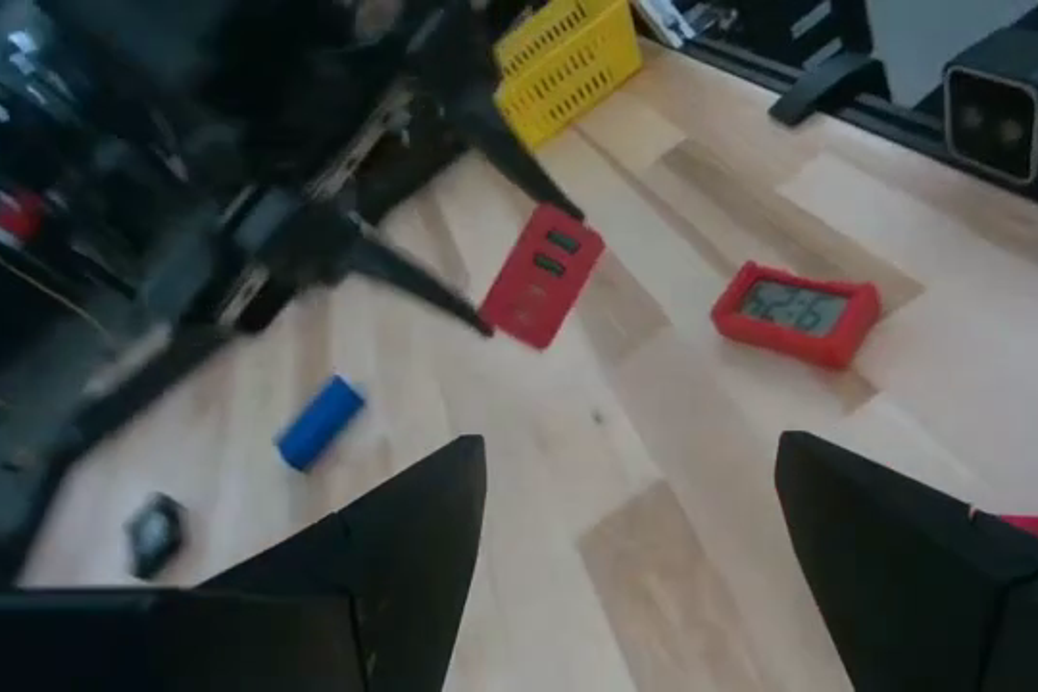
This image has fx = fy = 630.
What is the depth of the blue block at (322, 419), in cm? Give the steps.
Actual span: about 6.2 cm
Edges: (285, 461), (352, 388)
Span in the image = sqrt((352 - 285)^2 + (461 - 388)^2) = 99 px
Distance from the camera = focal length * actual span / span in the image = 630 * 6.2 / 99 = 39.5 cm
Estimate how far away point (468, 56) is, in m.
0.20
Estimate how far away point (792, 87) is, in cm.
37.3
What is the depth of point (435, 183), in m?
0.60
